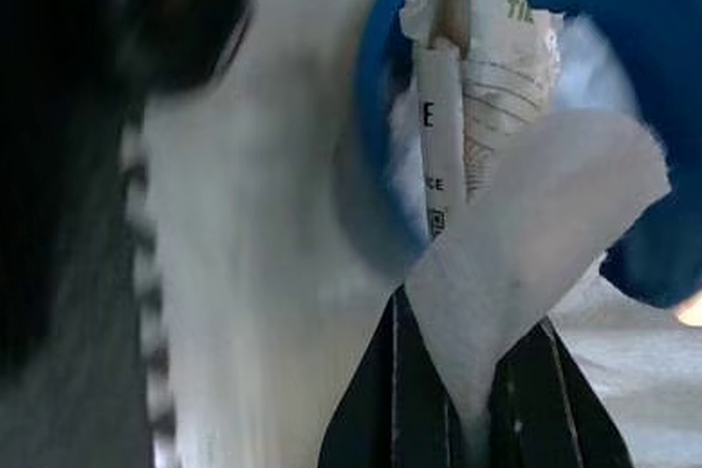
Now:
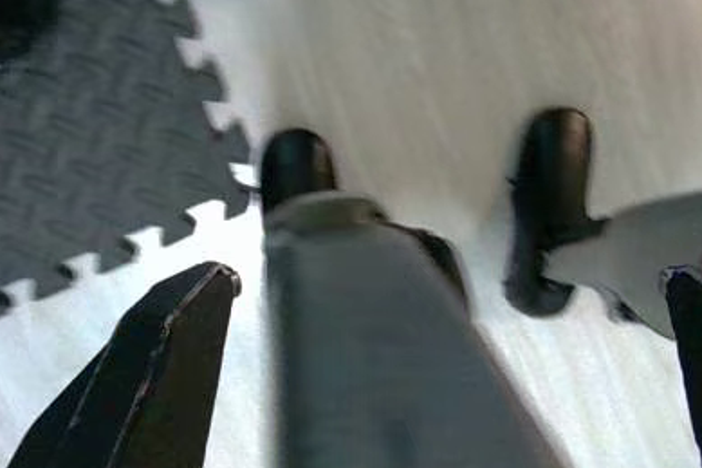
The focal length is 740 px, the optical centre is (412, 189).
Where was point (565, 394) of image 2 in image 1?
out of view
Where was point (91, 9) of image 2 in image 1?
[78, 341]
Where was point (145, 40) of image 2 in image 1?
[118, 378]
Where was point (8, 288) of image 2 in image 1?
out of view
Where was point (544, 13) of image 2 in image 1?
hidden
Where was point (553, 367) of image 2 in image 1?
out of view
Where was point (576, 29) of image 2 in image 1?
hidden
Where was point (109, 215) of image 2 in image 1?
out of view
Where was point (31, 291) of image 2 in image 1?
out of view
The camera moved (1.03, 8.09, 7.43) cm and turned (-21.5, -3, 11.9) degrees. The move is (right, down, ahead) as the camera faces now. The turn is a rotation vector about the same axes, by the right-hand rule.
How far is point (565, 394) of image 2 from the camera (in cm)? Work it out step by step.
Match in image 1: out of view, so can't triangulate
Estimated depth: about 69.7 cm
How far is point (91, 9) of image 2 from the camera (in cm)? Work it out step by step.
Match in image 1: (78, 341)
Lens distortion: small
Corrected for the turn = (78, 341) rotated by (21.5, 3, -11.9) degrees = (139, 121)
Shift in y = 121 - 9 = 112 px
Pixels from centre = 121 - 189 = -68 px
Depth = (focal length * move down - pixels from centre * move ahead) / shift = (740 * 8.09 - (-68) * 7.43) / 112 = (5986.6 - (-505.24)) / 112 = 6491.84 / 112 = 58.0 cm
